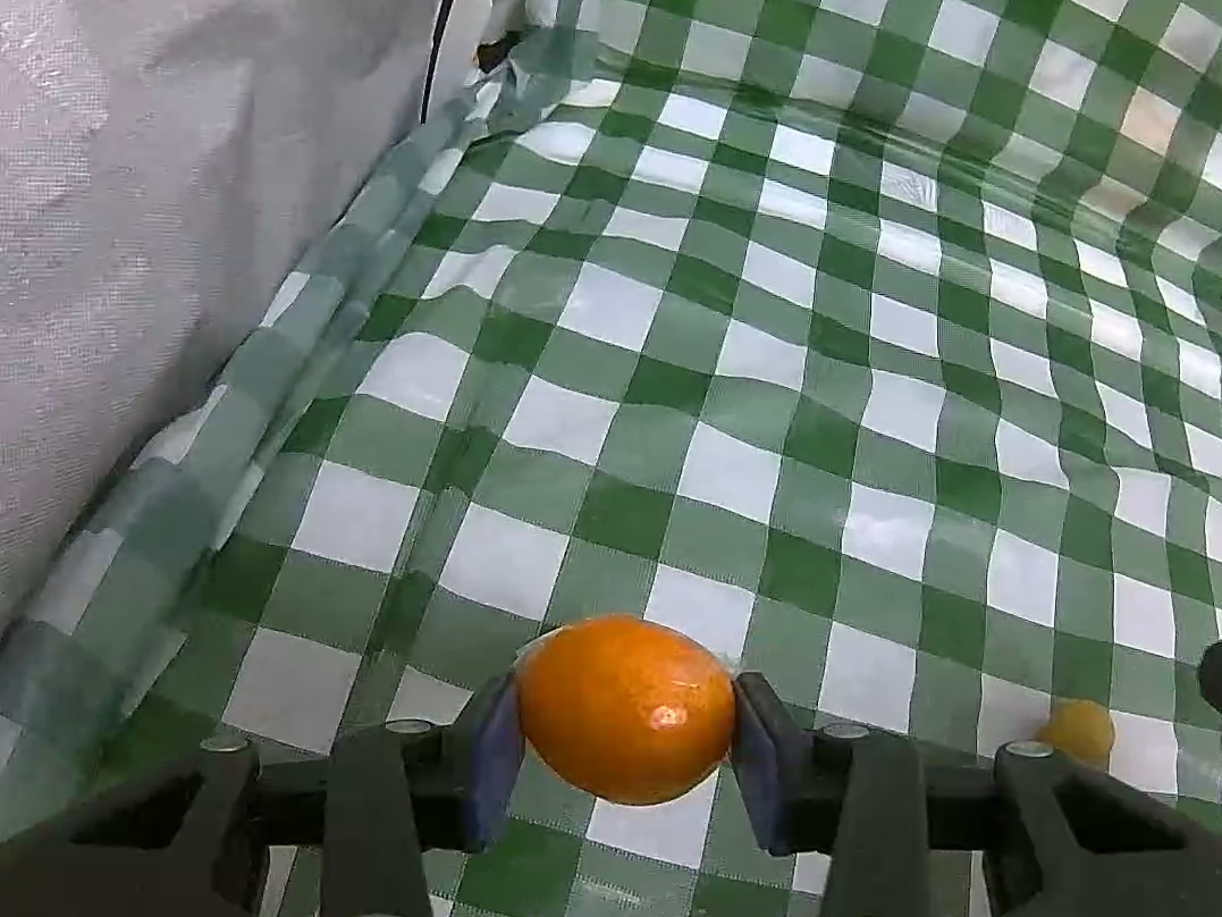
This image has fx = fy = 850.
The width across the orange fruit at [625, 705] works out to 4 cm.
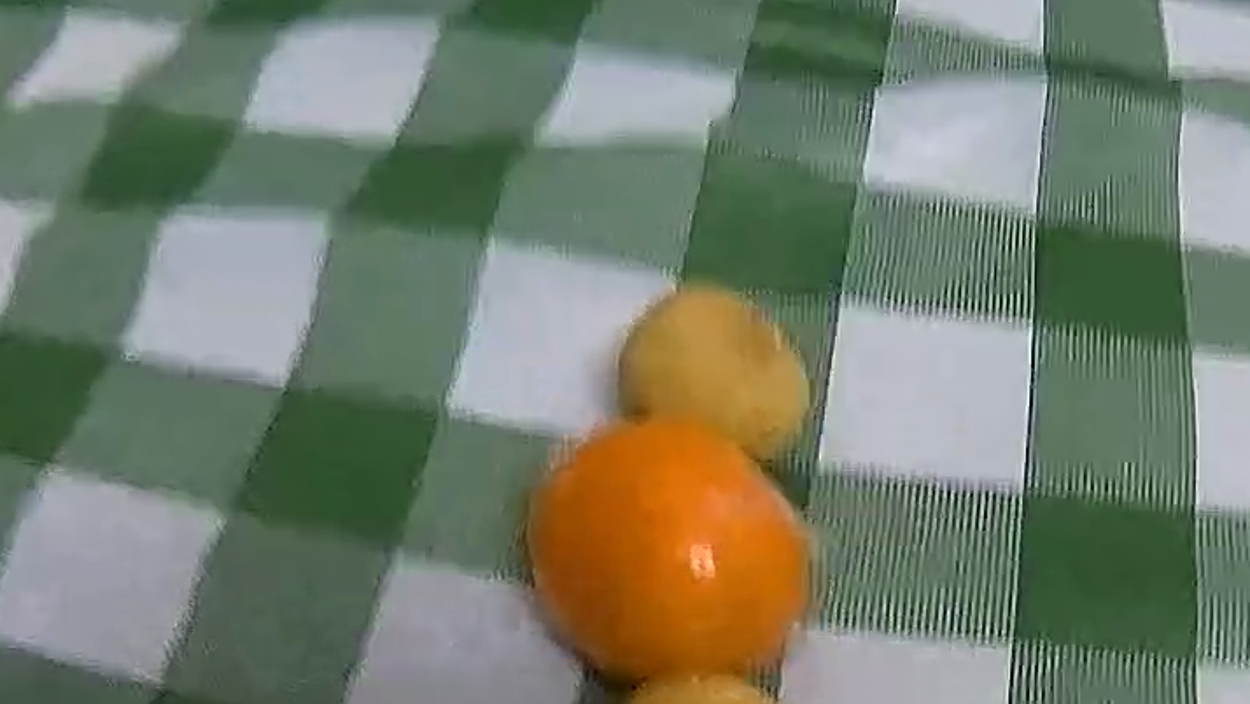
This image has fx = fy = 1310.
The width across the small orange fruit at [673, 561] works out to 4 cm.
